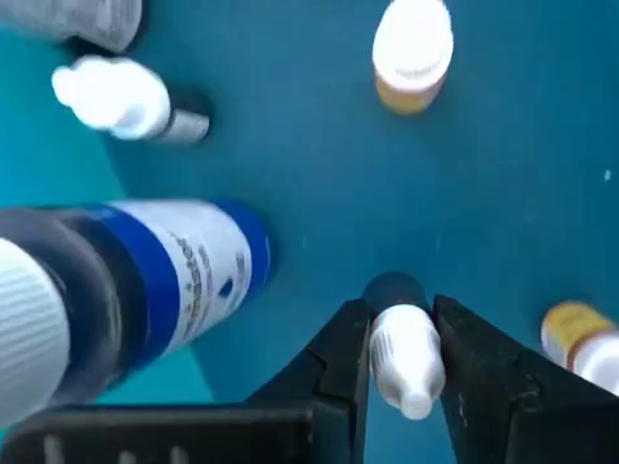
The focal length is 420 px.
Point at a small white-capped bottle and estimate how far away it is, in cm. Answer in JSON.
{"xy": [114, 92], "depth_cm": 9.7}
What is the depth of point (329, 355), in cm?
7.2
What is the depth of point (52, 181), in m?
0.14
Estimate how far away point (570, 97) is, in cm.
12.4
